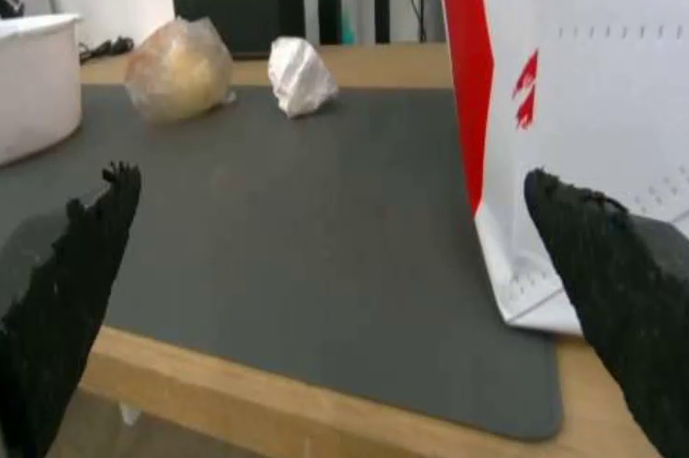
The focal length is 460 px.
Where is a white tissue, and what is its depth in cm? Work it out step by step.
Location: (302, 82)
Edges: (274, 88), (320, 58)
Apparent span = sqrt((320 - 274)**2 + (88 - 58)**2) = 55 px
Real span ~ 5.2 cm
Depth = focal length * real span / apparent span = 460 * 5.2 / 55 = 43.5 cm
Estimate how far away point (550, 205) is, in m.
0.108
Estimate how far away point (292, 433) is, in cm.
17.9
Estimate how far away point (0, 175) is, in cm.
40.6
